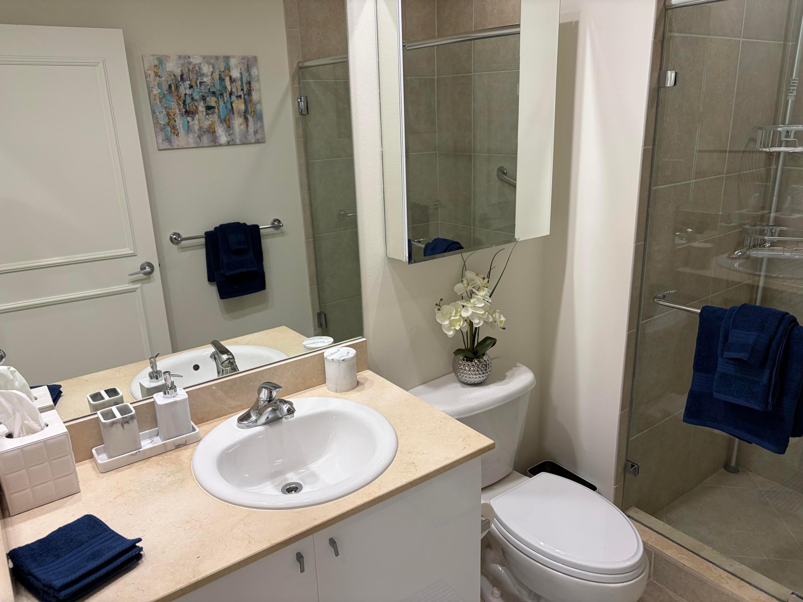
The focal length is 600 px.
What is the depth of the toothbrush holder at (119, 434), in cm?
141.4
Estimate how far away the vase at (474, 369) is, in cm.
203.0
